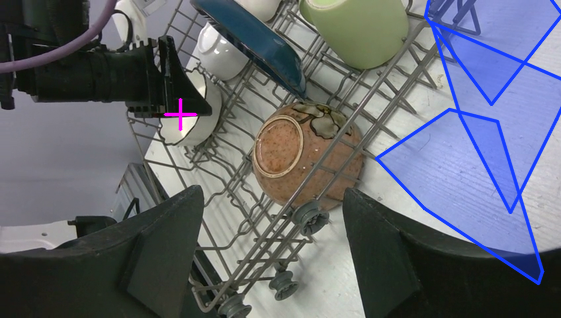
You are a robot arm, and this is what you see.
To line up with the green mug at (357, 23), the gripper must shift right.
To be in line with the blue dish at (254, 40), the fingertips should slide 2 centimetres to the left.
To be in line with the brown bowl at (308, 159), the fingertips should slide 3 centimetres to the right.
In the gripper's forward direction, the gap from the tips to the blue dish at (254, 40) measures 17 centimetres.
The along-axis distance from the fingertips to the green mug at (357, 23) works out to 18 centimetres.
